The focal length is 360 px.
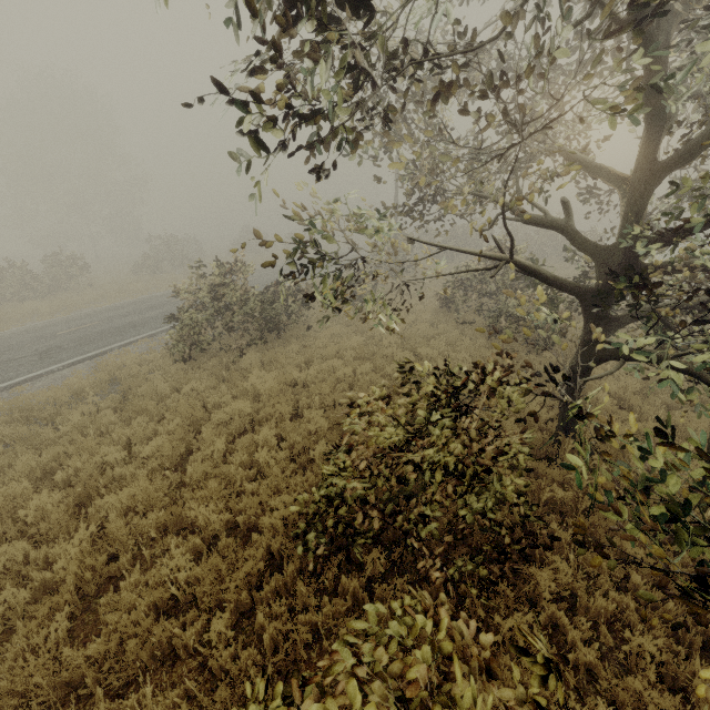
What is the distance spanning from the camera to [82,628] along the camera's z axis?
14.9ft

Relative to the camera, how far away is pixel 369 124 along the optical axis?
366 centimetres

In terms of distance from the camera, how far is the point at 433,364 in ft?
35.7

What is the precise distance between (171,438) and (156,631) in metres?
4.22

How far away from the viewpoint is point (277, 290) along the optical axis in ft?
43.9

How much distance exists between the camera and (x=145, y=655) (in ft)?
12.8

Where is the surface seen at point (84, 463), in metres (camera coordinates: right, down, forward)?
(-5.55, 2.22, 7.29)

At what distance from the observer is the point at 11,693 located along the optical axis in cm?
387

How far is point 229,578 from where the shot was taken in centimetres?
460

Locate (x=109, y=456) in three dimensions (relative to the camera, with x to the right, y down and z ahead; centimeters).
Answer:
(-499, 206, 721)

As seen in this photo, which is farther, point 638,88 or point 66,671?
point 66,671

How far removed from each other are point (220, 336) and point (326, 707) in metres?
12.3

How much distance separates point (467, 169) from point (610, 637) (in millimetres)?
7529

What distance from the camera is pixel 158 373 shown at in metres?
10.8

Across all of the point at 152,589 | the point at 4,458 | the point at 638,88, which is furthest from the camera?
the point at 4,458

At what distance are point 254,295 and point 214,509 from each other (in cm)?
822

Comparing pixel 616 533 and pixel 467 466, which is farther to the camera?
pixel 616 533

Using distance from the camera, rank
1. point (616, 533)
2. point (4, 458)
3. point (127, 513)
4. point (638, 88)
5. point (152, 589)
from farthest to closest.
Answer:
1. point (4, 458)
2. point (127, 513)
3. point (616, 533)
4. point (152, 589)
5. point (638, 88)

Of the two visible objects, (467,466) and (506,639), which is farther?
(506,639)

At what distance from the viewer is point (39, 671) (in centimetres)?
373

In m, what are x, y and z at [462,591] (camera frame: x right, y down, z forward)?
(1.42, 3.14, 4.70)

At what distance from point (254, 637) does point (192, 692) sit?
76 centimetres

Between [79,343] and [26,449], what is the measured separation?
7.87 m
